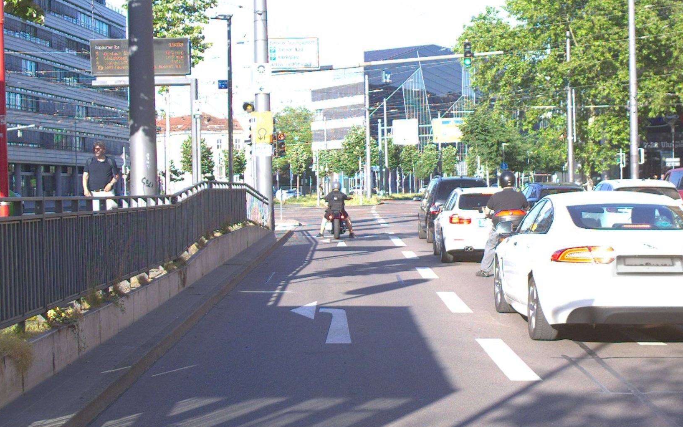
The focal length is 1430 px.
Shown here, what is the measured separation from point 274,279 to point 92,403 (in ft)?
45.0

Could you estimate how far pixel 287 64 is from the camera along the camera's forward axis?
159ft

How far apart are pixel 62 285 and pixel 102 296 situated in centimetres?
150

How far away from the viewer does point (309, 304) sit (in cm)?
1824

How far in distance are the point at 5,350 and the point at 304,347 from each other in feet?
16.1

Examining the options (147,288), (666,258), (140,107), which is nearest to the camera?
(666,258)

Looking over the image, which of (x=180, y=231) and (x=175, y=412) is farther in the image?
(x=180, y=231)

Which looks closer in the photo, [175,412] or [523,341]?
[175,412]

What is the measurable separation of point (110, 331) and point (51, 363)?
2457 mm

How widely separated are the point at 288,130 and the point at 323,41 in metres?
9.75

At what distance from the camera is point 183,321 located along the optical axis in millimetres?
14711

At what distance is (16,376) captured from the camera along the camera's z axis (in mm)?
8945

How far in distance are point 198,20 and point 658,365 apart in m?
17.7

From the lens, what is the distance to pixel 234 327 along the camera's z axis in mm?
15381

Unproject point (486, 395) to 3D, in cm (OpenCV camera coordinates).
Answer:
(107, 133, 1053)

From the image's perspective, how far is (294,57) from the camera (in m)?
48.6

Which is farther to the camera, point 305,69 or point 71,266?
point 305,69

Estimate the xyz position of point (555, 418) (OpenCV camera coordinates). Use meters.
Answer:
(1.42, 1.35, 9.53)

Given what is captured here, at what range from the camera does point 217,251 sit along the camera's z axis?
21849mm

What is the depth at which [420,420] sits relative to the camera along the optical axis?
944 centimetres

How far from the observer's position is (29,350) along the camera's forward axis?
30.0 feet

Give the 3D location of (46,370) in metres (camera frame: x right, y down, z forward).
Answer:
(-2.00, 1.06, 9.71)

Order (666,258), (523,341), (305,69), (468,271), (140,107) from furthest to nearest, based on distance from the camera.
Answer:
1. (305,69)
2. (468,271)
3. (140,107)
4. (523,341)
5. (666,258)
